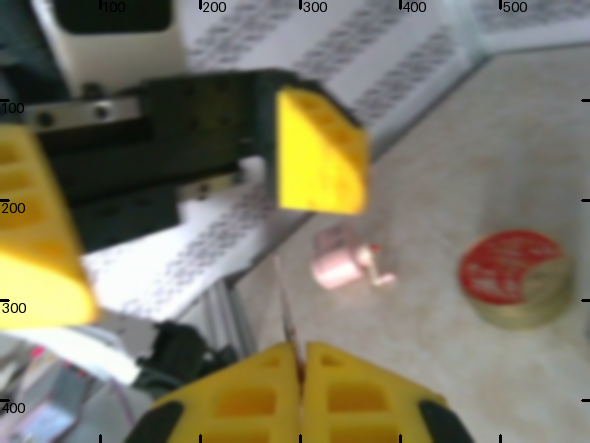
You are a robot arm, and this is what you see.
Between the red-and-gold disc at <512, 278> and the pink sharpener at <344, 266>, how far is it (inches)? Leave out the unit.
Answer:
8
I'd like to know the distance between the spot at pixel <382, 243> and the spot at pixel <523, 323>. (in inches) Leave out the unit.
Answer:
9
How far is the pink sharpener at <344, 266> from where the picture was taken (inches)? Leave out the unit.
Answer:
19
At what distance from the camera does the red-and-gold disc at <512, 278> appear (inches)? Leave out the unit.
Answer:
13
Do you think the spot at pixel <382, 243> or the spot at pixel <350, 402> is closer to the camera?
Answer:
spot at pixel <350, 402>
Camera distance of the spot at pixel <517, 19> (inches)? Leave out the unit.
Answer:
26
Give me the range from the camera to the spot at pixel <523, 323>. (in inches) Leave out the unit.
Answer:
13
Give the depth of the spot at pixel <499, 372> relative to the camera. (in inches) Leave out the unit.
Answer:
13
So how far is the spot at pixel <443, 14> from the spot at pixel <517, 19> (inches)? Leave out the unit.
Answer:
6
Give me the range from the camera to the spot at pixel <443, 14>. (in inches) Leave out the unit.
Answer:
29
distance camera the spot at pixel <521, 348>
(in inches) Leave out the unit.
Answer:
13
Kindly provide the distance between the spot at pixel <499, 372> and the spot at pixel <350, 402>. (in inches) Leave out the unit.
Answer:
13
